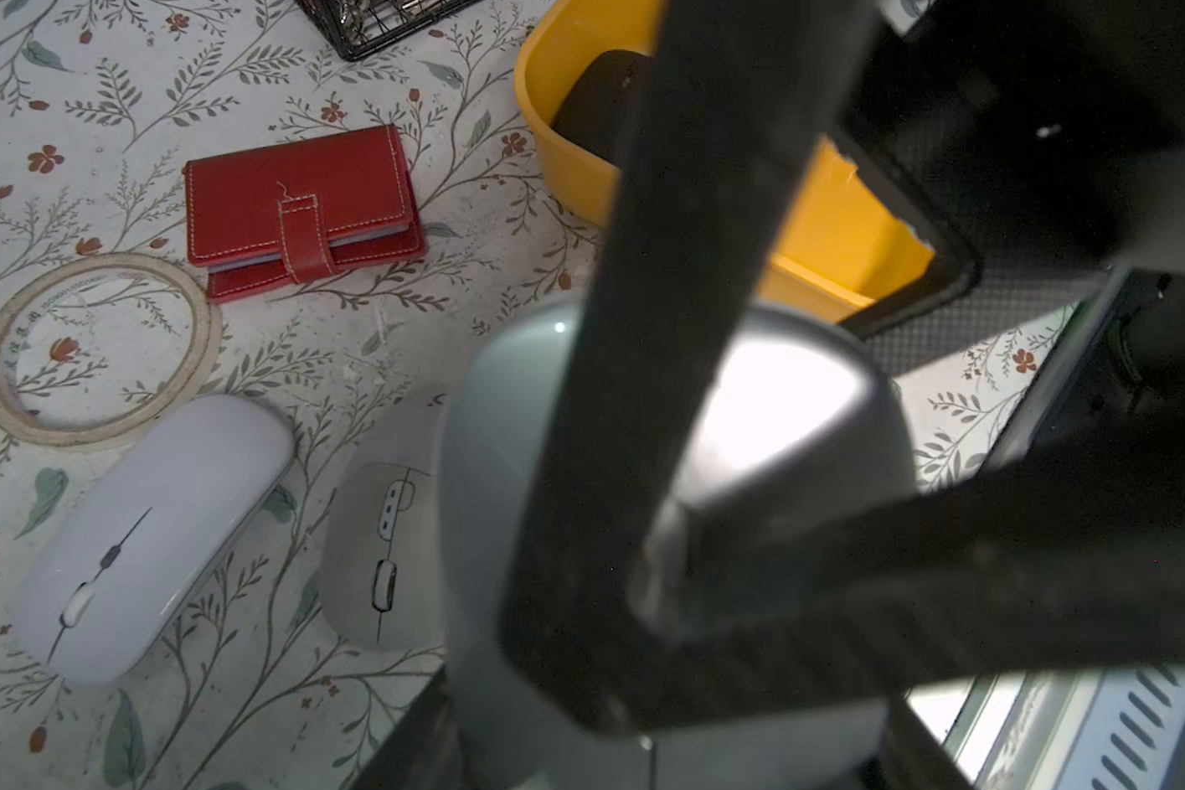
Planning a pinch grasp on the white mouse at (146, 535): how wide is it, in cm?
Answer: 5.7 centimeters
